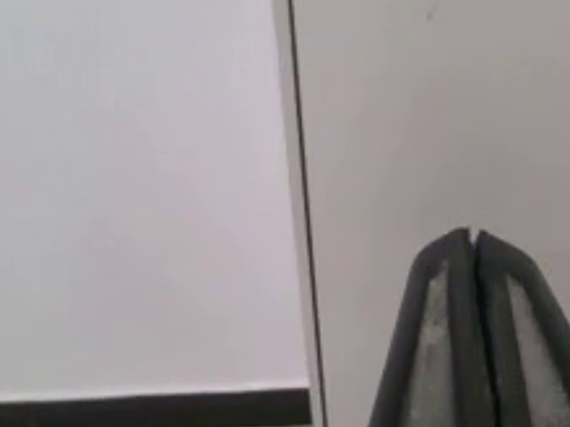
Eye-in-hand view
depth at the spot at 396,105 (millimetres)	519
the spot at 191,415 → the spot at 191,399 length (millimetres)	29
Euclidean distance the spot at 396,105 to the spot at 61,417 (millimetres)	759
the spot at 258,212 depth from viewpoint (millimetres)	915
